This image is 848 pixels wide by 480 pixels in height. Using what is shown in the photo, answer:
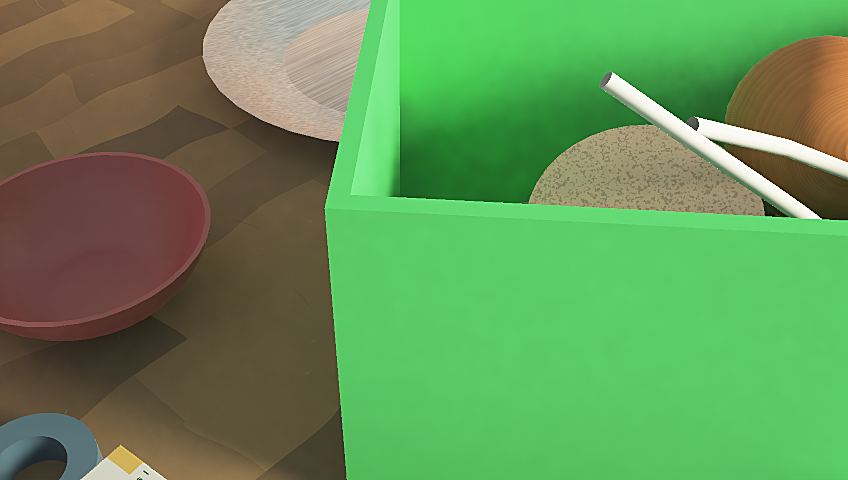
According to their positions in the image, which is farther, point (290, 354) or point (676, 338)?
point (290, 354)

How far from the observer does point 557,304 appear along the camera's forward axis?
0.966 ft

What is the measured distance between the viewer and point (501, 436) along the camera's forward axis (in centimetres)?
34.8

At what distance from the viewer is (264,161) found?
56.4 centimetres

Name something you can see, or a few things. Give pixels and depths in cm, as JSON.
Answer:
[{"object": "bowl", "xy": [96, 243], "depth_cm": 49.9}]

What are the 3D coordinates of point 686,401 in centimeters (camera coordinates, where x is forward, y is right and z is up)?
(32.5, 9.8, -6.0)

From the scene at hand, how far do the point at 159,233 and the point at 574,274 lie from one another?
0.292 metres

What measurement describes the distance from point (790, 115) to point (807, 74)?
18 millimetres

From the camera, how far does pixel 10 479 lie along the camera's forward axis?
39.0 cm

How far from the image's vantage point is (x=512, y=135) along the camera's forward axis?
483 mm

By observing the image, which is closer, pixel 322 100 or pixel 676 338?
pixel 676 338

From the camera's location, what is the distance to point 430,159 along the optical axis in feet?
1.635

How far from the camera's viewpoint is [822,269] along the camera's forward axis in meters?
0.276

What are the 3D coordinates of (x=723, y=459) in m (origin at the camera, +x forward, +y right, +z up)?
(0.349, 0.120, -0.088)

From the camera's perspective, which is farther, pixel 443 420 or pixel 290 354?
pixel 290 354

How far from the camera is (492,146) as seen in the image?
48.9 cm

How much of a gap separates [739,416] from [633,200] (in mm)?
98

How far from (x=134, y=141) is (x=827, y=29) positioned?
0.420 meters
